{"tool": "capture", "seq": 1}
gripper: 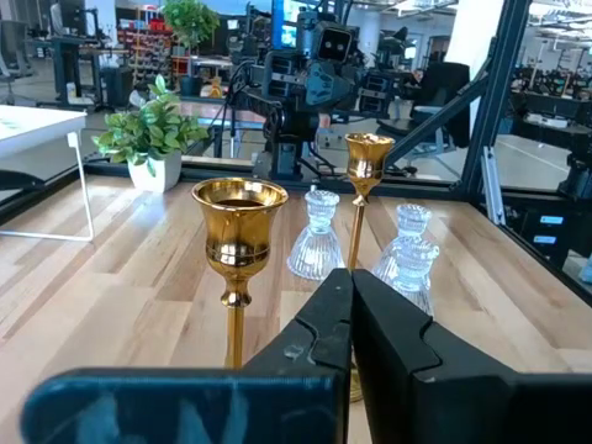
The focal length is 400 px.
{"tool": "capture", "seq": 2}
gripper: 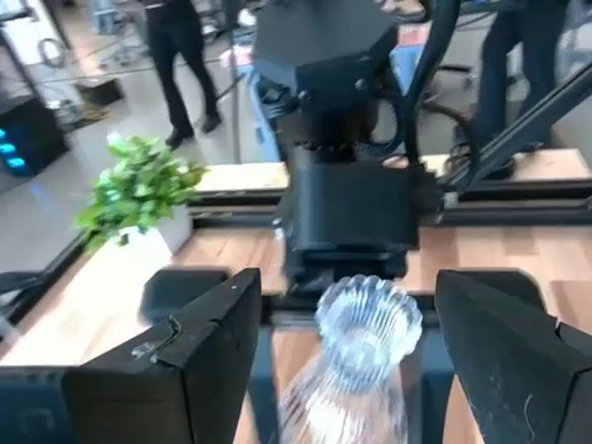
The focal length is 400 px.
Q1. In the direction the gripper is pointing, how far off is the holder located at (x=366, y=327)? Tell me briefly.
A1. Close to 40 millimeters.

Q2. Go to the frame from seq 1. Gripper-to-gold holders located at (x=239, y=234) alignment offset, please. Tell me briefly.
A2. 36 millimeters left and 4 millimeters up.

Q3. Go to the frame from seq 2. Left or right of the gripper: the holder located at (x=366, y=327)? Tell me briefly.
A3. Hmm, right.

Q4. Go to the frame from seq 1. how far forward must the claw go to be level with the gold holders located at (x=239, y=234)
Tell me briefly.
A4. About 35 millimeters, forward only.

